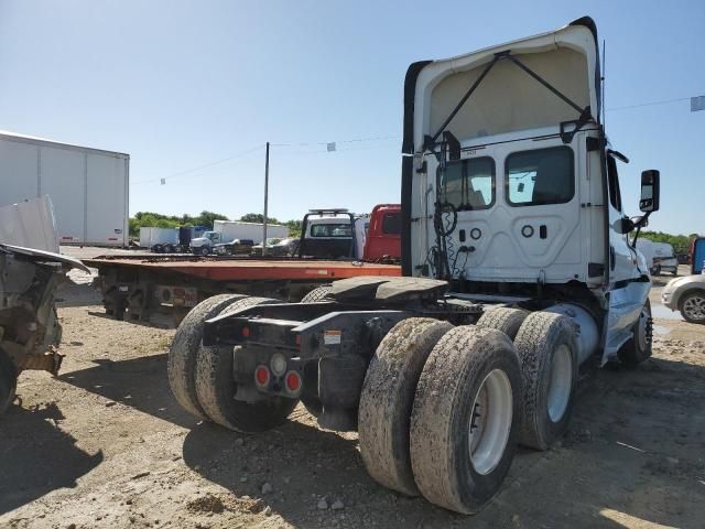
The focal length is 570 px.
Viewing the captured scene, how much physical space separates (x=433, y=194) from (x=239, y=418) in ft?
10.8

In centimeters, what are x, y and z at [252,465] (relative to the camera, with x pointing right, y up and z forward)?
(-66, -134, 376)

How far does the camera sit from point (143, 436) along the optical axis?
14.3 feet

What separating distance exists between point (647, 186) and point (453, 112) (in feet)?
7.08

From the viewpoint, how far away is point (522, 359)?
4094mm

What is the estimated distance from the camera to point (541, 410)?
405 centimetres

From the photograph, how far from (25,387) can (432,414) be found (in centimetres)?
455

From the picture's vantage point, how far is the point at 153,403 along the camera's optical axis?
527 cm

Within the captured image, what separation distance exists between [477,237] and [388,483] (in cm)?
342

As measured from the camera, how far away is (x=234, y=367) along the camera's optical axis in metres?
3.78

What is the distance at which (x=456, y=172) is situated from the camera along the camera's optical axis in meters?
6.06

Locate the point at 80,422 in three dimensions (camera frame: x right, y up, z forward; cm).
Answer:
(-225, -131, 468)

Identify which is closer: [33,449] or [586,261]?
[33,449]

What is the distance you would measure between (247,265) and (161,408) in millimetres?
2235

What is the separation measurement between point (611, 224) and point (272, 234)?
159 ft

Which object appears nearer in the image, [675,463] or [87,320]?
[675,463]

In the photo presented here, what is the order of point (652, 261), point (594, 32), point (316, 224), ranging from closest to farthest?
point (594, 32) < point (316, 224) < point (652, 261)

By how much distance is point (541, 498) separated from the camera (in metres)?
3.41

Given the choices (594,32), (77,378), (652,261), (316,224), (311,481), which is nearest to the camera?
(311,481)

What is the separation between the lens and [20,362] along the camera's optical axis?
477 centimetres

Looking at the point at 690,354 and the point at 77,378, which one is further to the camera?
the point at 690,354

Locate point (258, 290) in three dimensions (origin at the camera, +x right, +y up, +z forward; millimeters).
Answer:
(-1111, -305, 6680)

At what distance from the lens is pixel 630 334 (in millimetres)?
6879
